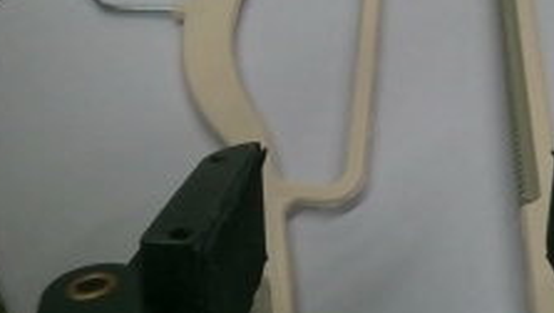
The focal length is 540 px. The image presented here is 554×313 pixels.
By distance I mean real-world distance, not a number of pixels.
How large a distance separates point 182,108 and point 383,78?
70 millimetres

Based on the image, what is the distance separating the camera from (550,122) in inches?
6.41

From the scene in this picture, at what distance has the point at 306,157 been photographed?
173 millimetres

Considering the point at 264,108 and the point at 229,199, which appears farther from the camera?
the point at 264,108

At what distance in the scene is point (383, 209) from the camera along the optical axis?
16.0 cm

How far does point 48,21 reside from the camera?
0.716 ft

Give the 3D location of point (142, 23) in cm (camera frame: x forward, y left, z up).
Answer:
(21.3, 5.0, 5.1)

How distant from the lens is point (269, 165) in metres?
0.169

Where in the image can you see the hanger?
[217,13]

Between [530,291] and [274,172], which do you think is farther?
[274,172]

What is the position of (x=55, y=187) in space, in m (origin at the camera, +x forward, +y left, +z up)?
(0.178, 0.068, -0.010)

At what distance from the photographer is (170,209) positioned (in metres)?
0.082

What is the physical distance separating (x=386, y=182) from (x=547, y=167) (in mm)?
49

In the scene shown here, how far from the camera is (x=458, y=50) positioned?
7.47 inches

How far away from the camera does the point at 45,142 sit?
0.188m

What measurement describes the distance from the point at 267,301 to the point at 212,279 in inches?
2.98

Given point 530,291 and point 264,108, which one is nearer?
point 530,291

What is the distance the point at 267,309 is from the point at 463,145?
8.0cm
